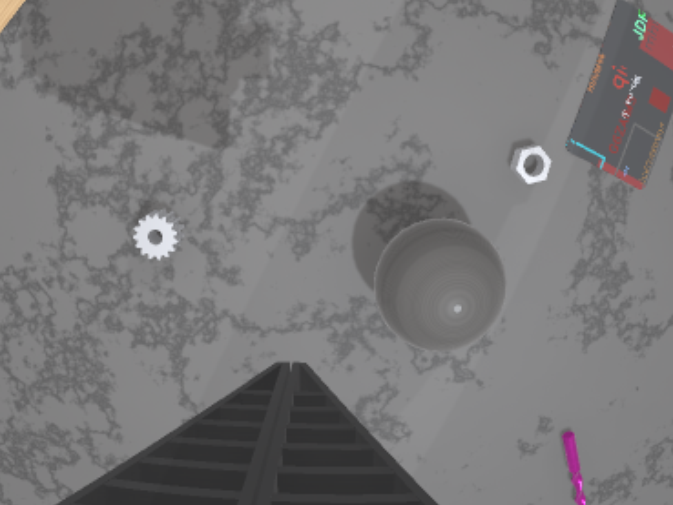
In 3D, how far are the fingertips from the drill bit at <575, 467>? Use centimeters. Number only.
24.4
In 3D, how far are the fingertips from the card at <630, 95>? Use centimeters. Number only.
22.2
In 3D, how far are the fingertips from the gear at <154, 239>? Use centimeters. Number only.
13.8
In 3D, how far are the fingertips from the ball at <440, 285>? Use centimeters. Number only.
9.1
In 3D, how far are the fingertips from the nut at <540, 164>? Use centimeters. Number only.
17.2
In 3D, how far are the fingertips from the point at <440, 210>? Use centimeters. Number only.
14.5
